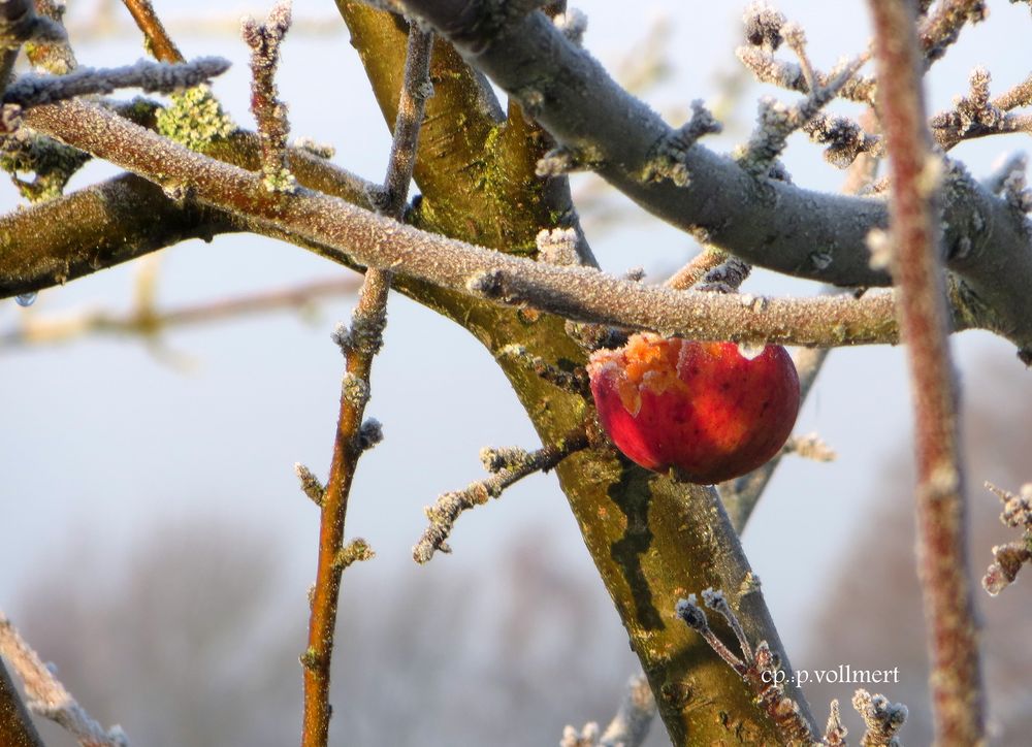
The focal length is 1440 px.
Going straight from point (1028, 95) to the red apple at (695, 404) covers fourteen centimetres.
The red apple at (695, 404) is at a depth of forty-seven centimetres.
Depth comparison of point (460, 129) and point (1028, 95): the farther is point (460, 129).
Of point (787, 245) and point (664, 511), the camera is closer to point (787, 245).
